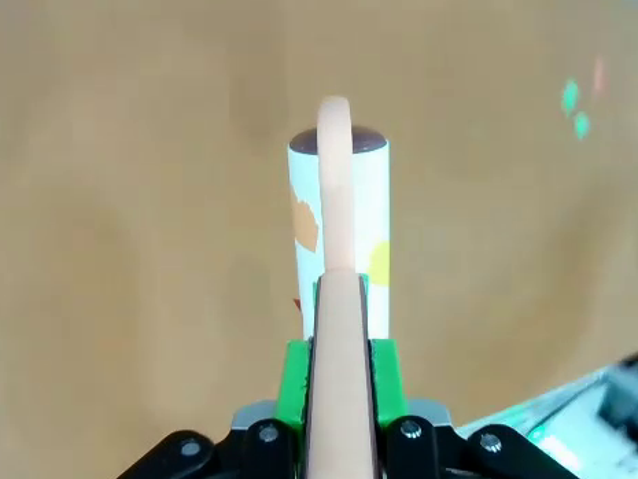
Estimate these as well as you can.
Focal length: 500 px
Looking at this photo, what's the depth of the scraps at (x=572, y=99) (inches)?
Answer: Approximately 20 in.
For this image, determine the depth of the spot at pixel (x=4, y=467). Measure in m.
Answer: 0.37 m or so.
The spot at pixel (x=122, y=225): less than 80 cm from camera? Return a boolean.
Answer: True
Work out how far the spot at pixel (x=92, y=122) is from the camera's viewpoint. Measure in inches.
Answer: About 13 in from the camera.
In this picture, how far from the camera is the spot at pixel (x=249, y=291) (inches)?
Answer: Roughly 16 in from the viewpoint.
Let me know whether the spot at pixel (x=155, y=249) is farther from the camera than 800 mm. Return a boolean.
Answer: False
